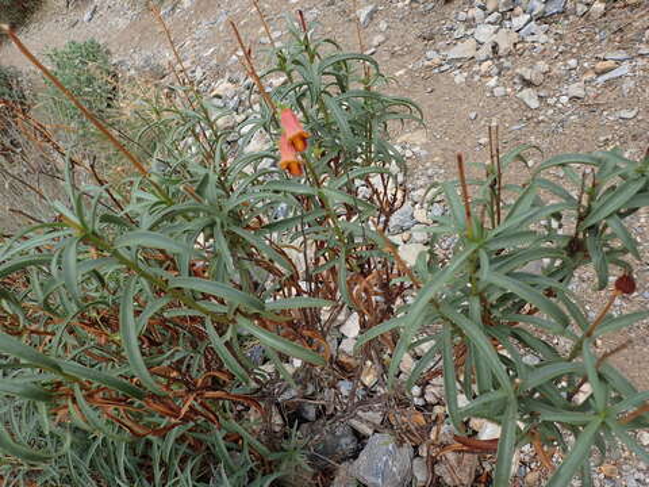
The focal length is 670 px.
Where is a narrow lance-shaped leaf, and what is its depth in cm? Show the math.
Location: (134, 338)
Endpoints: (126, 284), (152, 391)
Apparent span = √((152 − 126)² + (391 − 284)²) = 110 px
Real span ≈ 9.1 cm
Distance = focal length × real span ÷ apparent span = 670 × 9.1 ÷ 110 = 55.4 cm
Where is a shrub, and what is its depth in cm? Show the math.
Location: (81, 83)
Endpoints: (73, 138), (89, 39)
Apparent span = √((89 − 73)² + (138 − 39)²) = 100 px
Real span ≈ 34.8 cm
Distance = focal length × real span ÷ apparent span = 670 × 34.8 ÷ 100 = 233.2 cm
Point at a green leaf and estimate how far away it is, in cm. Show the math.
Location: (423, 305)
Endpoints: (388, 383), (469, 244)
Apparent span = √((469 − 388)² + (383 − 244)²) = 161 px
Real span ≈ 12.7 cm
Distance = focal length × real span ÷ apparent span = 670 × 12.7 ÷ 161 = 52.9 cm
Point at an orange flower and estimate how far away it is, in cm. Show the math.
Location: (290, 157)
Endpoints: (281, 134), (295, 175)
Apparent span = √((295 − 281)² + (175 − 134)²) = 43 px
Real span ≈ 3.6 cm
Distance = focal length × real span ÷ apparent span = 670 × 3.6 ÷ 43 = 56.1 cm
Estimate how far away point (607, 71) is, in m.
1.30
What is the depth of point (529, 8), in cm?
149.5
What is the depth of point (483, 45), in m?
1.51
